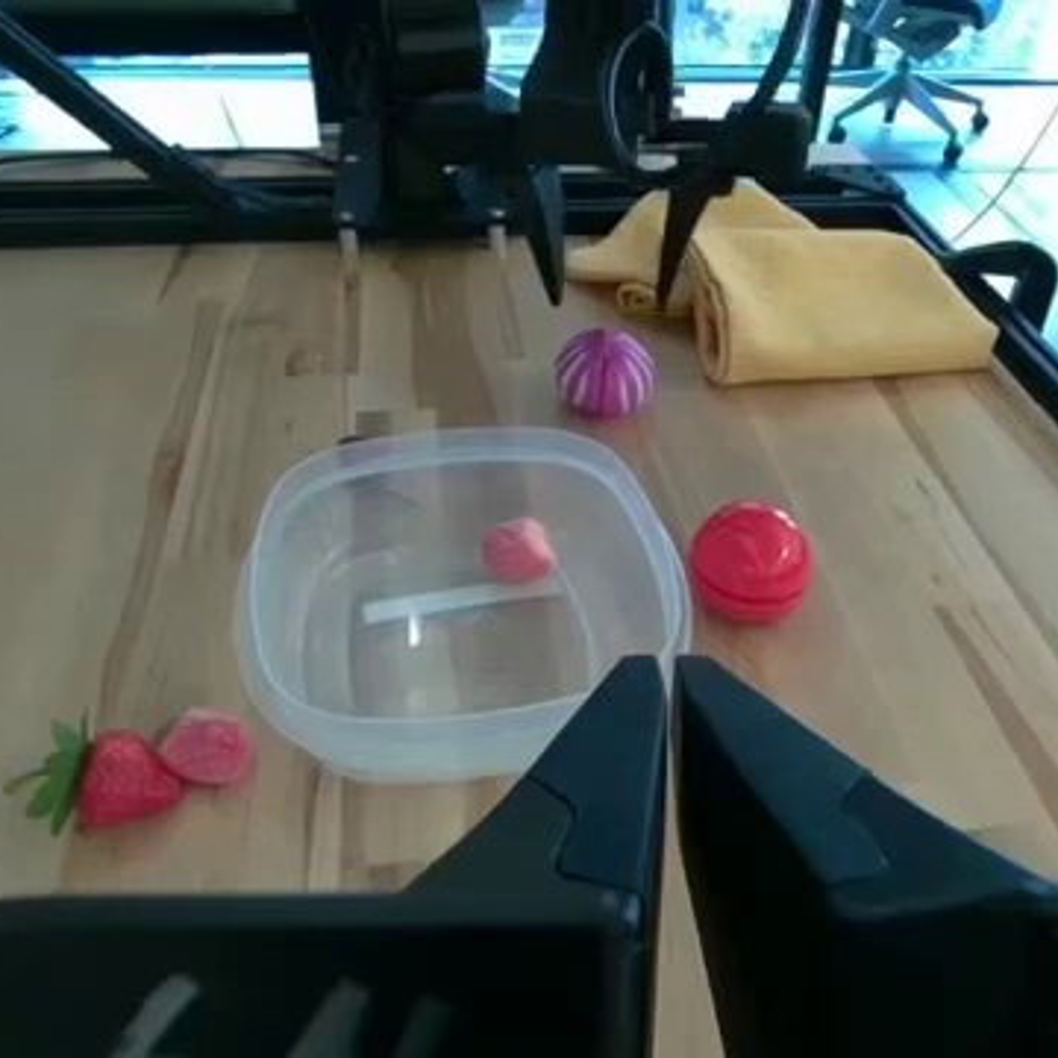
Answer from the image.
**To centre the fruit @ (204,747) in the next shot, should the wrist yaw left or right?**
left

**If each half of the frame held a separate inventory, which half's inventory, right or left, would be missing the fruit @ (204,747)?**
right

